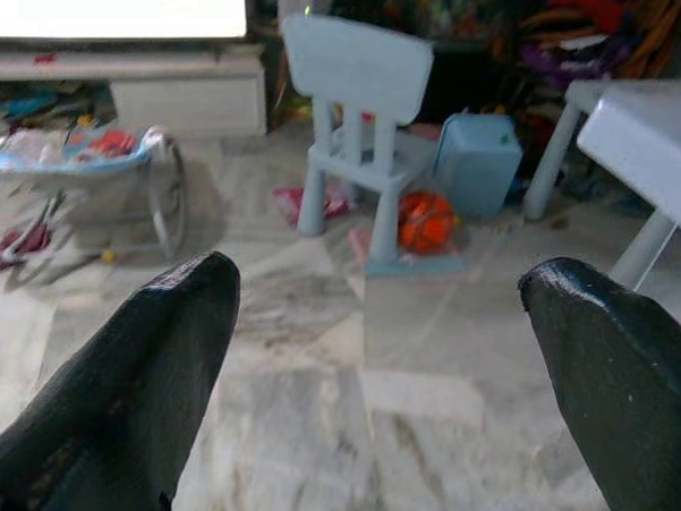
Of the two, pixel x=150, y=322 and pixel x=518, y=415, which one is farther back?
Answer: pixel x=518, y=415
depth from camera for pixel x=162, y=136
[metres]
Answer: 1.201m
Any idea how far pixel x=518, y=415 is from pixel x=162, y=136, in metres?
Answer: 1.091m
In terms of distance to the camera, which is greater: pixel x=563, y=307 or pixel x=297, y=25?
Answer: pixel x=297, y=25
What's the depth of pixel x=156, y=189 in this frame, in metres?
Answer: 1.170m
Give me the depth of pixel x=383, y=110. [metres]
Answer: 1.042m
